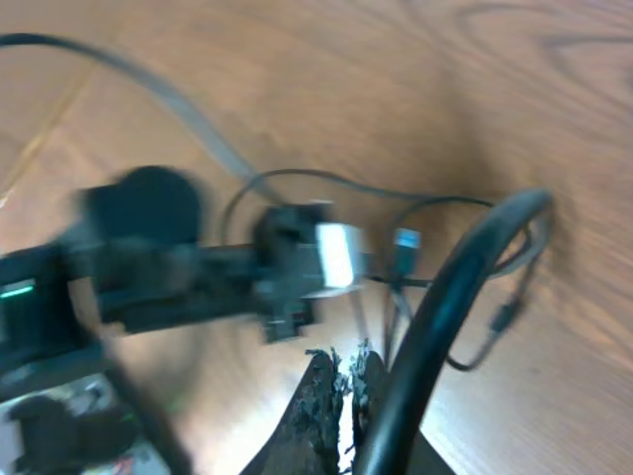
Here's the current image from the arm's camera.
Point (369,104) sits 0.526 metres from the camera.
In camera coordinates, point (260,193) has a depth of 0.570 metres.
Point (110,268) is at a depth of 0.239 metres.
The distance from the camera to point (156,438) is 0.542 metres.
